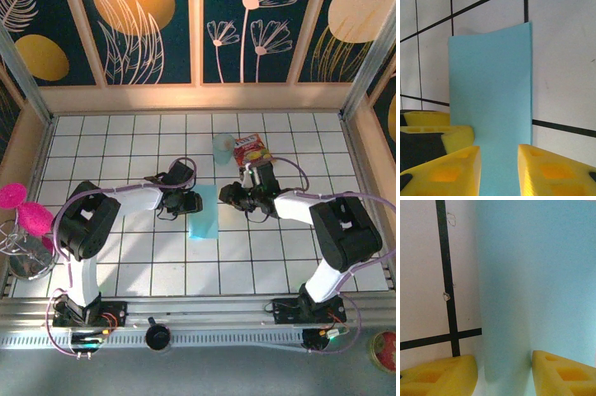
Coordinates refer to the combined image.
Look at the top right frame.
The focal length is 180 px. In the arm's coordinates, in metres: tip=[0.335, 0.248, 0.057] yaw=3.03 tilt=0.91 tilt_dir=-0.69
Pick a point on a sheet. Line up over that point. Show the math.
Sheet: pixel (490, 90)
Spot straight below the gripper: (546, 136)
Offset right in the picture: about -0.054 m
Offset up in the picture: about 0.031 m
Picture right, in the arm's axes = (cos(yaw), sin(yaw)) = (cos(3.03), sin(3.03)) = (-0.994, 0.111)
Picture up, in the arm's axes = (-sin(yaw), cos(yaw)) = (-0.111, -0.994)
Move = offset right * picture right + offset up * picture up = -0.054 * (-0.994, 0.111) + 0.031 * (-0.111, -0.994) = (0.050, -0.037) m
Target = tip + move = (0.335, 0.248) + (0.050, -0.037) = (0.385, 0.211) m
Length of the move = sqrt(0.050^2 + (-0.037)^2) = 0.062 m
Already lined up (within 0.02 m)? 0.062 >= 0.02, so no
